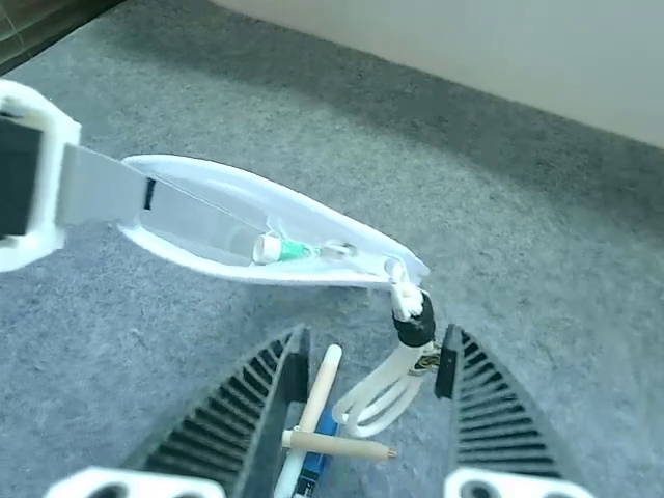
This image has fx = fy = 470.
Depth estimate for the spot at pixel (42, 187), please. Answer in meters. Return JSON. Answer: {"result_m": 0.140}
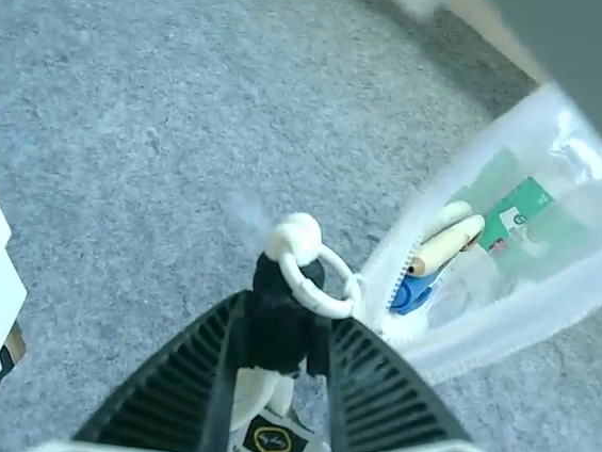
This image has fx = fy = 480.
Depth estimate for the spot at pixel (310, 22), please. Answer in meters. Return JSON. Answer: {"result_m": 0.480}
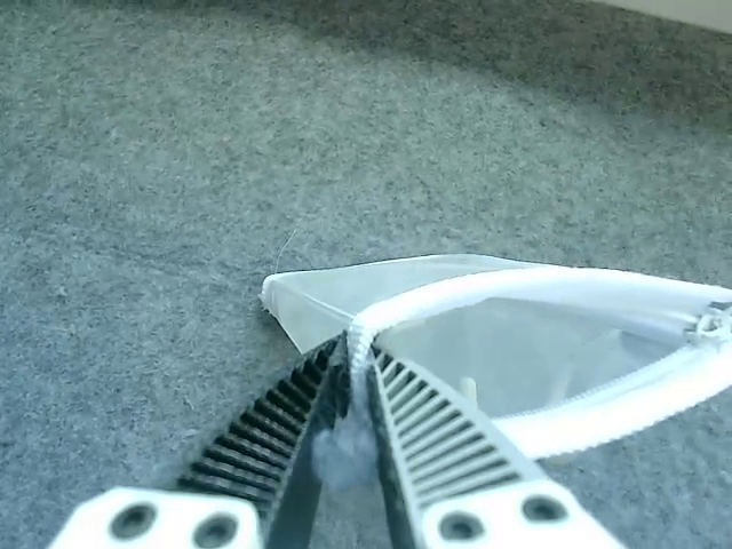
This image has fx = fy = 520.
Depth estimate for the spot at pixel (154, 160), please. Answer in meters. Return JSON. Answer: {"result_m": 0.368}
